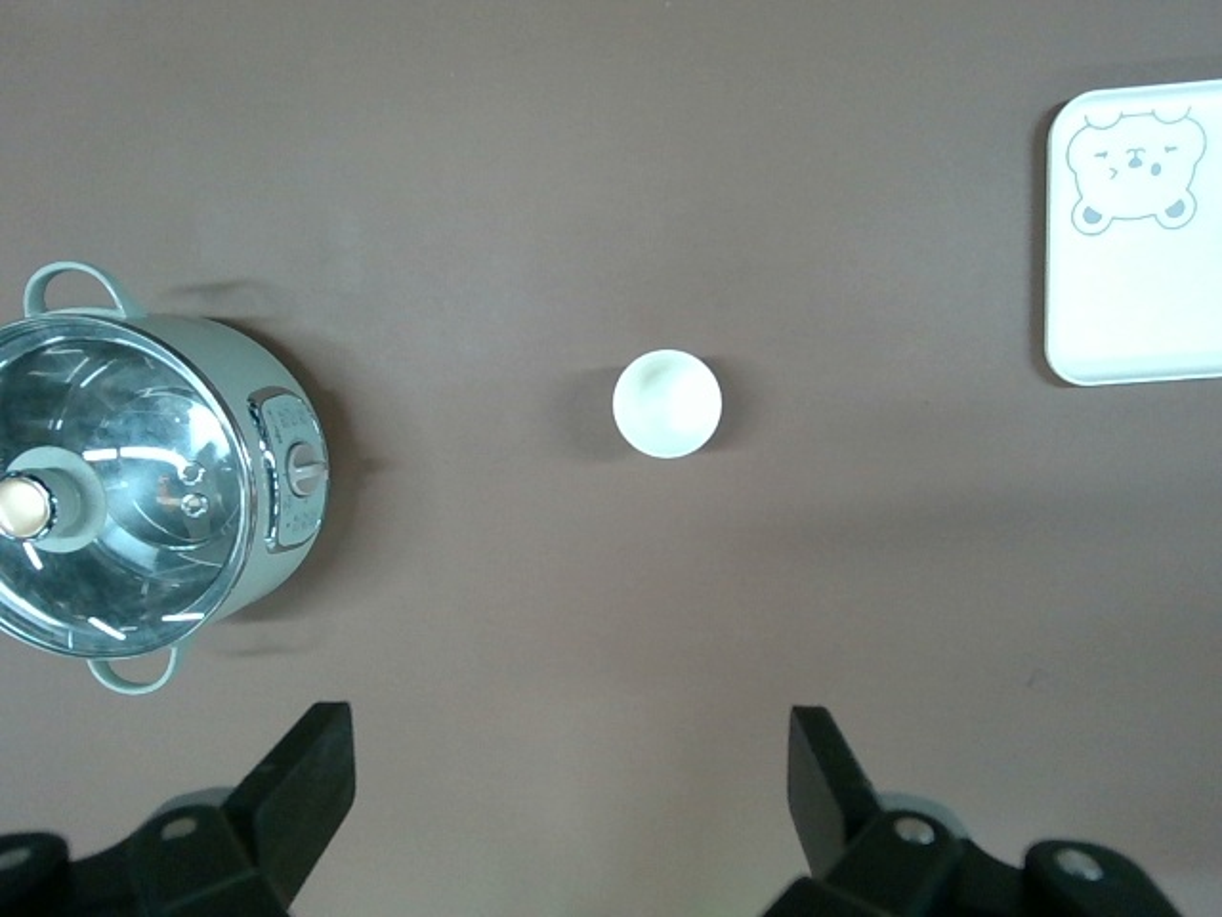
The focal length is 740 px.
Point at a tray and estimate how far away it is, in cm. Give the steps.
Pixel: (1135, 153)
Opposite edges: (1134, 88), (1134, 381)
Size in the image = 381 - 88 = 293 px
Physical size ~ 21.9 cm
Depth = focal length * physical size / size in the image = 740 * 21.9 / 293 = 55.3 cm
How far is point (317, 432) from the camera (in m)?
0.582
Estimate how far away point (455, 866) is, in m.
0.686
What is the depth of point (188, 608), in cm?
53.9
